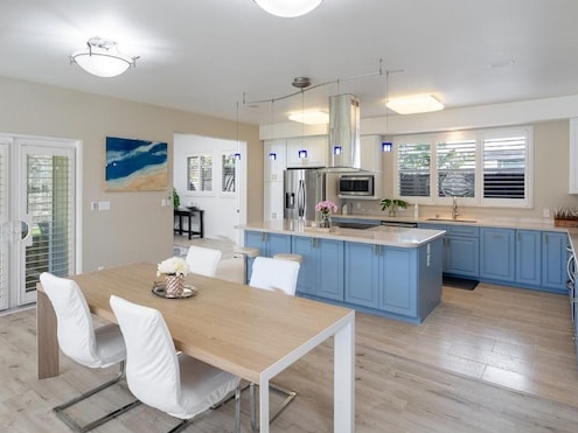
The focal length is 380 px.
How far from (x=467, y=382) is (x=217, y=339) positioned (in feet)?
6.61

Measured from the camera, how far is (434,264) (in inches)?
171

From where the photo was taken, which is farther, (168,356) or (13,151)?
(13,151)

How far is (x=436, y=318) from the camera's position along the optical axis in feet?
13.6

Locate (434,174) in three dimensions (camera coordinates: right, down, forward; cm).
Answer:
(239, -69, 637)

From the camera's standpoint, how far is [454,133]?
6.14 metres

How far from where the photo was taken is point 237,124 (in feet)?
23.2

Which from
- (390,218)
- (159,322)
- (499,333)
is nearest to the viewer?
(159,322)

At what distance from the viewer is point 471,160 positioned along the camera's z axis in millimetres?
6055

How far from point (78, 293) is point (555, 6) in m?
3.50

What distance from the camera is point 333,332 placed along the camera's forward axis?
2.00 m

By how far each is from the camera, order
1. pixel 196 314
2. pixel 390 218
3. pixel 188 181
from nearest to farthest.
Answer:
pixel 196 314
pixel 390 218
pixel 188 181

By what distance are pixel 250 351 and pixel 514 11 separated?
281cm

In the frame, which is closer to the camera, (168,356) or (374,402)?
(168,356)

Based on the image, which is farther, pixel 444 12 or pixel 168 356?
pixel 444 12

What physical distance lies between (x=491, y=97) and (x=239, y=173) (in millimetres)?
4354

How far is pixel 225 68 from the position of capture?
12.7ft

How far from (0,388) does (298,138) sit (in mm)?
5764

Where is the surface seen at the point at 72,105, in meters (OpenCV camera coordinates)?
(-2.65, -1.36, 4.63)

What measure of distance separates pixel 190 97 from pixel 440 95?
3241mm

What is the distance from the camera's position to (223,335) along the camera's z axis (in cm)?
183

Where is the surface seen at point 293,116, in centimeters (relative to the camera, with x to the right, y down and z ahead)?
(6, -147, 565)

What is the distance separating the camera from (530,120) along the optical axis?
5316 mm
